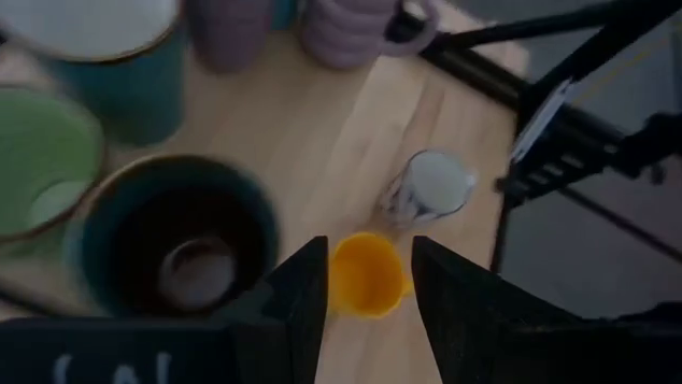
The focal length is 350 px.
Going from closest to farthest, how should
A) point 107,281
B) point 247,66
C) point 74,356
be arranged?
1. point 74,356
2. point 107,281
3. point 247,66

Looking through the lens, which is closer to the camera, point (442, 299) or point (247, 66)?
point (442, 299)

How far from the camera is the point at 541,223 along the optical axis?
5.450 feet

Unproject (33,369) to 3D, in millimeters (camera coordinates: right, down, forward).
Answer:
(-31, 18, 35)

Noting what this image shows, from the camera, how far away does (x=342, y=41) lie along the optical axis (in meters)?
0.344

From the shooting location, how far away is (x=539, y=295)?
1502mm

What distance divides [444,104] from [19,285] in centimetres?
60.7

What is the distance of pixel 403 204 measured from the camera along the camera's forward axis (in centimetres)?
43.3

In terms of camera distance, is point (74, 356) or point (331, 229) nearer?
point (74, 356)

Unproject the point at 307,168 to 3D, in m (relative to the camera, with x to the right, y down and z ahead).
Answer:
(-0.032, -0.022, 0.333)

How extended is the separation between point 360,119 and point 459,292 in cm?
50.4

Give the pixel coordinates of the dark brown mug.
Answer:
(173, 240)

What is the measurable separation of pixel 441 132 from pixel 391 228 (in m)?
0.209

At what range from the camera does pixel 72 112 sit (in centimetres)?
19.1

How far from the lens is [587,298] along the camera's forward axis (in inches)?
62.03

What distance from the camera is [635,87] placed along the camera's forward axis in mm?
2302

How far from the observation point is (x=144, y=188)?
190 millimetres

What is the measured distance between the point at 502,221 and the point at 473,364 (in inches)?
21.89
